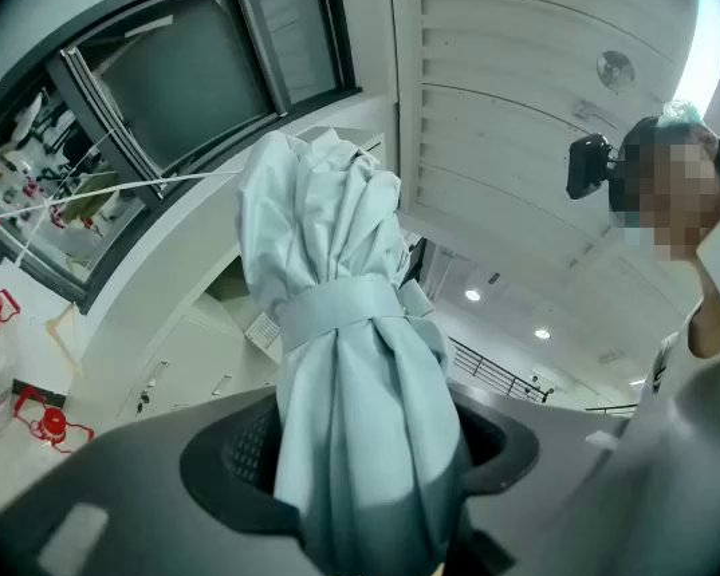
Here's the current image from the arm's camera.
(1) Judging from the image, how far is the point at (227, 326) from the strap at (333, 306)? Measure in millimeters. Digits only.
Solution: 623
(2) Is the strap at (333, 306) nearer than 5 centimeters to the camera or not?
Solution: nope
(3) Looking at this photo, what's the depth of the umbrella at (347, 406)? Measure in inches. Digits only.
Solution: 2.9
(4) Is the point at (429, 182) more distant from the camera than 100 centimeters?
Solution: yep
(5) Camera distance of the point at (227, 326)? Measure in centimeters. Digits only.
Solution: 56.1
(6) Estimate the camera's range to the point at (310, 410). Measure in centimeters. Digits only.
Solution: 7.9
